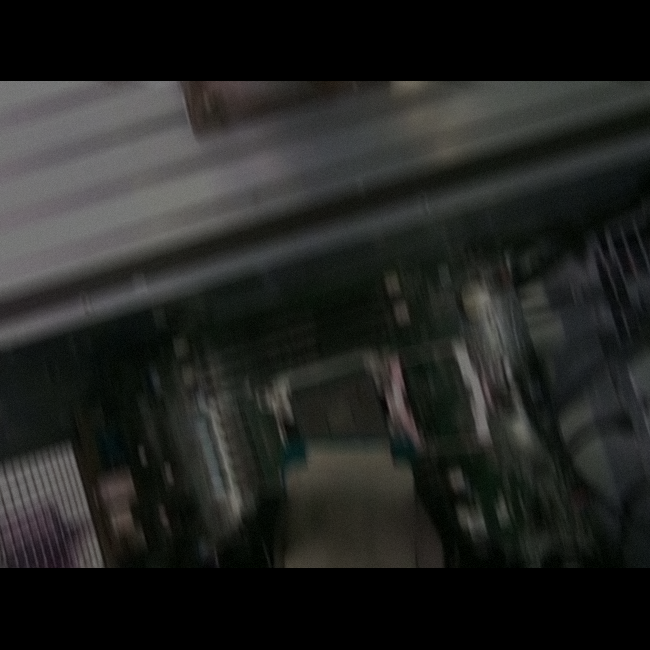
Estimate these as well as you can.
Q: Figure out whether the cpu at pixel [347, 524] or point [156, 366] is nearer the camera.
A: The cpu at pixel [347, 524]
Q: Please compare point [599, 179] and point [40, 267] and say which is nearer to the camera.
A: Point [599, 179]
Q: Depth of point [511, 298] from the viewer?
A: 33.2 cm
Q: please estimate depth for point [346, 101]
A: 36.8 cm
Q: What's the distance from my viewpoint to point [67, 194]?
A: 36.6 cm
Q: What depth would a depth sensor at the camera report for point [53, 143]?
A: 36.9 cm
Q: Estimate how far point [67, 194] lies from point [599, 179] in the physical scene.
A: 36.6 cm
